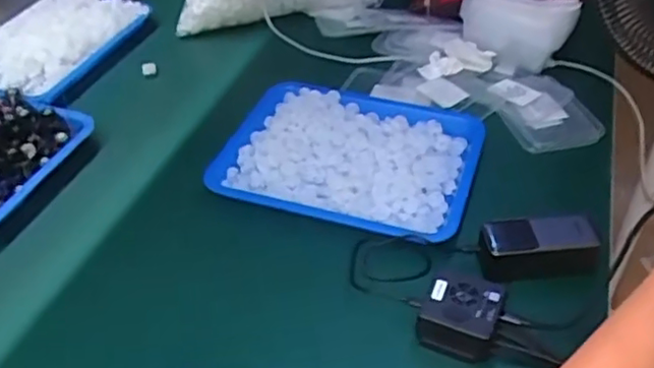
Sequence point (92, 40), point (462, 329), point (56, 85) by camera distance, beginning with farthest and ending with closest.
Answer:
1. point (92, 40)
2. point (56, 85)
3. point (462, 329)

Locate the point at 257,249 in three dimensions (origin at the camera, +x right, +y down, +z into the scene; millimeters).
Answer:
(-85, 81, 818)

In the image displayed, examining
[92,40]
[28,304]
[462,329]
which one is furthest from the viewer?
[92,40]

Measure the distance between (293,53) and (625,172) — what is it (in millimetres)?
591

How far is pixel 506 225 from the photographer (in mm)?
763

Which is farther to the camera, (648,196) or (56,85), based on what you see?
(648,196)

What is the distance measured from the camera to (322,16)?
1.127 meters

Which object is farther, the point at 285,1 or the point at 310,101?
the point at 285,1

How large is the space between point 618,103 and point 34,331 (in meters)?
0.896

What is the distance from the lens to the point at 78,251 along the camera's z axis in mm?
856

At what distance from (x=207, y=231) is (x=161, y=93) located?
0.296 m

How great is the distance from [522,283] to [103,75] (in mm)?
650

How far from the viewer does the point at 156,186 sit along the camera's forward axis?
89.1cm

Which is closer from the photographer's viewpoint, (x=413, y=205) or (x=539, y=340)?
(x=539, y=340)

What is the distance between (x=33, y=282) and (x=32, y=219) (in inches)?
3.09

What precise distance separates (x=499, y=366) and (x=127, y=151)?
1.829ft

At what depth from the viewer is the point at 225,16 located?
3.571 ft

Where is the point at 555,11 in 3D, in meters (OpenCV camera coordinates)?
(0.355, -0.267, 0.997)

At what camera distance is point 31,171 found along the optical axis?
2.797 feet

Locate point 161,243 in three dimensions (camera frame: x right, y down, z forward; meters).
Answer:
(-0.205, 0.073, 0.823)

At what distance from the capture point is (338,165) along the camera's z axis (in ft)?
2.833

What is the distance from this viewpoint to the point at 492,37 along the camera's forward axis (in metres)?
1.033

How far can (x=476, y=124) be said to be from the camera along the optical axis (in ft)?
3.062
